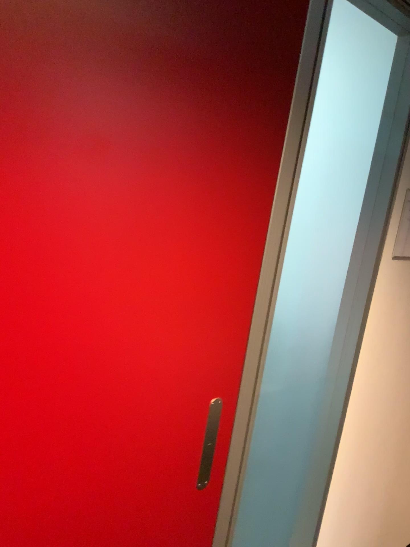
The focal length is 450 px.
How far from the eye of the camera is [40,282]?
0.73 meters

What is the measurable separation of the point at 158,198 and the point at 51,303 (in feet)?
0.87

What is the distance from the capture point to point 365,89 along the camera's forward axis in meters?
1.33

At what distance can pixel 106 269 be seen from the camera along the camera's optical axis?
798mm

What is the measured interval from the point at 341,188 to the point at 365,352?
0.55 m

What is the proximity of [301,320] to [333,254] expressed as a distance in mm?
236

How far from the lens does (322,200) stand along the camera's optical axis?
4.34 ft

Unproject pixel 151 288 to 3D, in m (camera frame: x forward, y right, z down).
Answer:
(0.87, -0.10, 0.04)

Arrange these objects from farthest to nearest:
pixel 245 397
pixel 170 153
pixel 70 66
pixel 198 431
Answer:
1. pixel 245 397
2. pixel 198 431
3. pixel 170 153
4. pixel 70 66

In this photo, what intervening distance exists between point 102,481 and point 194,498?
30 cm

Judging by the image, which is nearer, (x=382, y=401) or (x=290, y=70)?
(x=290, y=70)

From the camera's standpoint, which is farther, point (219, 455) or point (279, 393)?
point (279, 393)

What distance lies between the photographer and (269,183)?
1.01 meters

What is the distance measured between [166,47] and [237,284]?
50cm

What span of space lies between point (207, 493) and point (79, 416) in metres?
0.47

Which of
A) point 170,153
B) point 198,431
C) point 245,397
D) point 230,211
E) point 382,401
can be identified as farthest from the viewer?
point 382,401

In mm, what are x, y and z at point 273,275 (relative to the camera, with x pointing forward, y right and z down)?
(1090, 166, 20)

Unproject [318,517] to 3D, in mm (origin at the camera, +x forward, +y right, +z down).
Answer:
(1537, 387, 847)

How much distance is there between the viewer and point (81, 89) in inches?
27.4

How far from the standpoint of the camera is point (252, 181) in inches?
38.4

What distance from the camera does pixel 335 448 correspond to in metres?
1.50

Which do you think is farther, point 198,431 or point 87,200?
point 198,431

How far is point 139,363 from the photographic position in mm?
892
